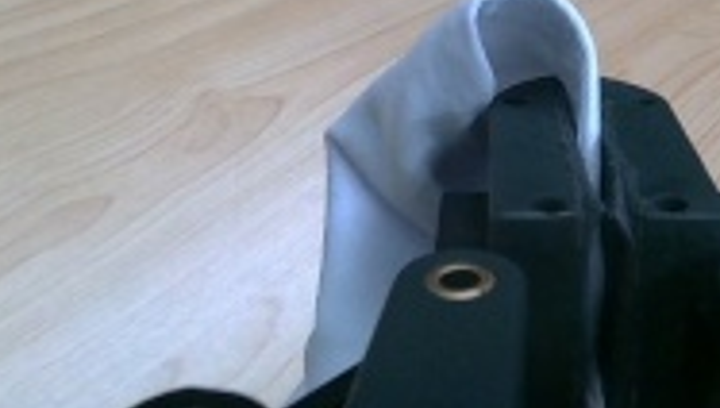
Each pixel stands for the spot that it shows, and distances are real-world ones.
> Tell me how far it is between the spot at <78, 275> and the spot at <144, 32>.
9.5 cm
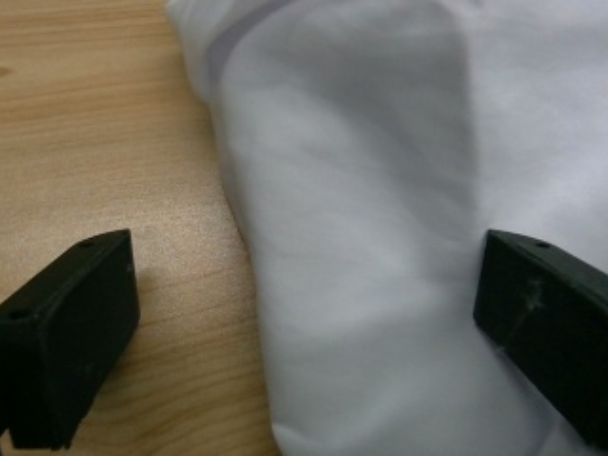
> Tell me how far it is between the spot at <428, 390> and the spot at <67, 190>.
10.1 cm
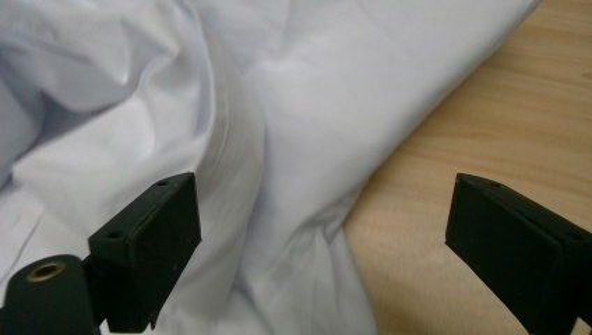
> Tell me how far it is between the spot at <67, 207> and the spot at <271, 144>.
10.7 cm
